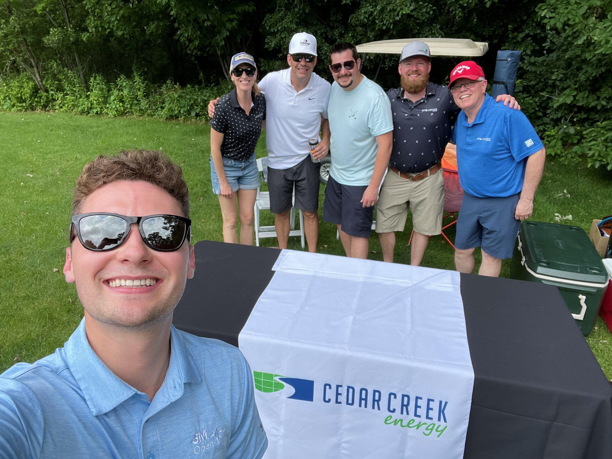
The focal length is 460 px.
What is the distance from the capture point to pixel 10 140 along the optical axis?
9.40 meters

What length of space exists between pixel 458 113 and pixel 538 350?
2.24 metres

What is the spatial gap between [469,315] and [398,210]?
198 centimetres

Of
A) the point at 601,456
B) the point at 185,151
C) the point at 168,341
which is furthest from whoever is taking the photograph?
the point at 185,151

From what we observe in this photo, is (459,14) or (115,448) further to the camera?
(459,14)

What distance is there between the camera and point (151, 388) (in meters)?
1.12

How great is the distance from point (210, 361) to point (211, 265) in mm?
1521

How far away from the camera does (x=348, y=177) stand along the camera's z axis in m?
3.99

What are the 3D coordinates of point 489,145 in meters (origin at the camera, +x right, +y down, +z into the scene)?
(1.34, -0.61, 3.37)

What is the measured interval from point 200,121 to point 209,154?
3.18 meters

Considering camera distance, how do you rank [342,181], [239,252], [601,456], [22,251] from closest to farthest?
[601,456] < [239,252] < [342,181] < [22,251]

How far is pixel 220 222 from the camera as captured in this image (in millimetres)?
5691

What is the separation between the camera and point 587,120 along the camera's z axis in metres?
8.88

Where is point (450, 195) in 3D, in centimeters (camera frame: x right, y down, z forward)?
(148, -35, 472)

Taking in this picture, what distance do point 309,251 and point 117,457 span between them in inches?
147

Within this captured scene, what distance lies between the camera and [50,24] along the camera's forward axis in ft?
46.2

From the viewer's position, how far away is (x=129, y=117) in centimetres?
1196

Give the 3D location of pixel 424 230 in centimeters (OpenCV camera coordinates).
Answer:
(105, 1, 410)

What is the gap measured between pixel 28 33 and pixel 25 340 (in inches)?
533

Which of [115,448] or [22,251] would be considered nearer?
[115,448]

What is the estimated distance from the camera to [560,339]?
2084 millimetres

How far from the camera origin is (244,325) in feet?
6.95
